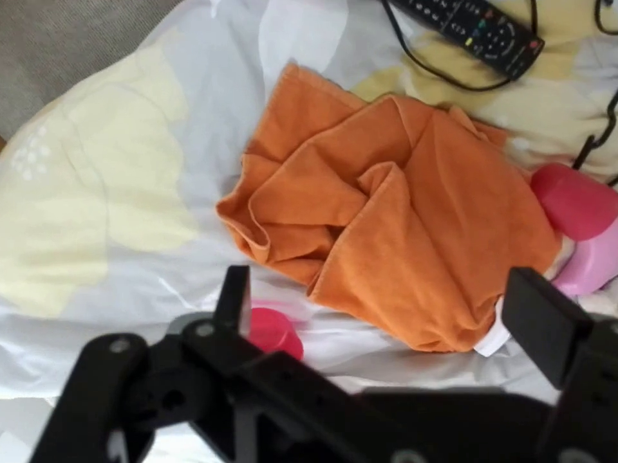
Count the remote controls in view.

There is one remote control in view.

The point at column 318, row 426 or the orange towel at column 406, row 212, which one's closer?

the point at column 318, row 426

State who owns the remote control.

I can't tell from the photo who owns the remote control.

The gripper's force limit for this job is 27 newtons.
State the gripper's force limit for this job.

The gripper's force limit is 27 newtons.

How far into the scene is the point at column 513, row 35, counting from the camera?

~52.7 centimeters

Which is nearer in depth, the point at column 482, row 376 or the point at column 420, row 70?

the point at column 420, row 70

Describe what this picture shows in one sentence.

A crumpled orange cloth lies on a pale floral-patterned sheet, with a black remote control, cables and some pink and red objects around it, and black gripper parts in the foreground.

